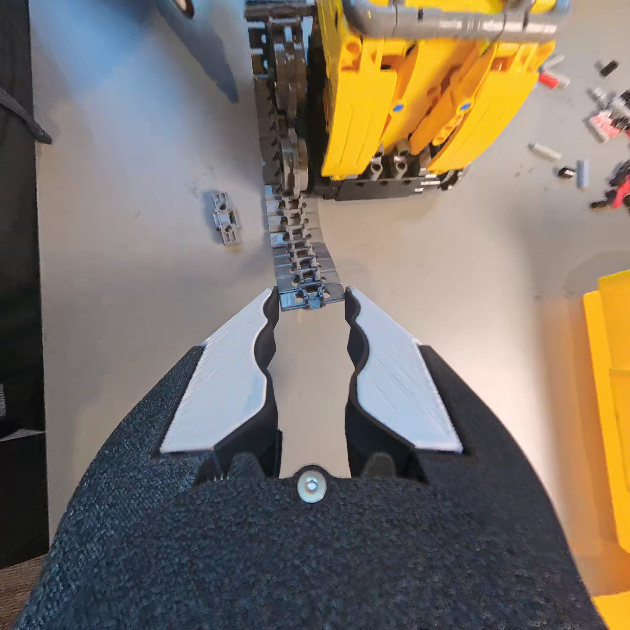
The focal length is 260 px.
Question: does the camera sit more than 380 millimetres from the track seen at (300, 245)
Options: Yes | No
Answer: No

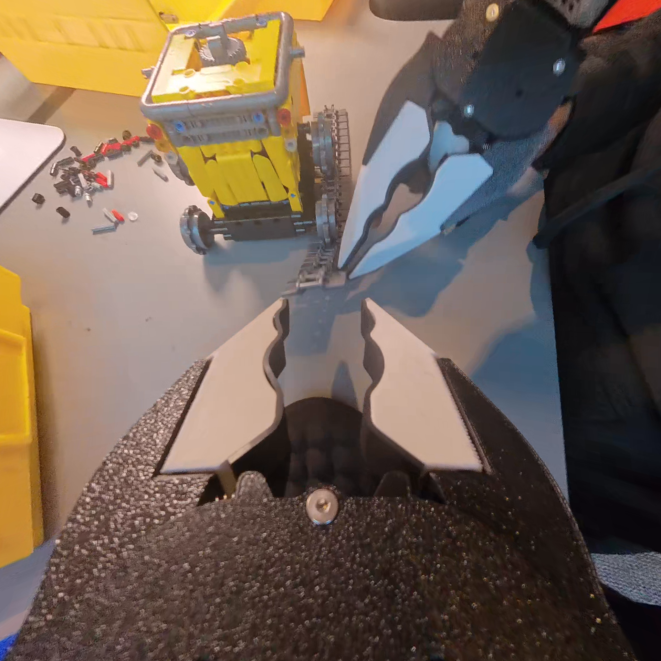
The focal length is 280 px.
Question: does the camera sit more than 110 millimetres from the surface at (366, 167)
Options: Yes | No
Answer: Yes

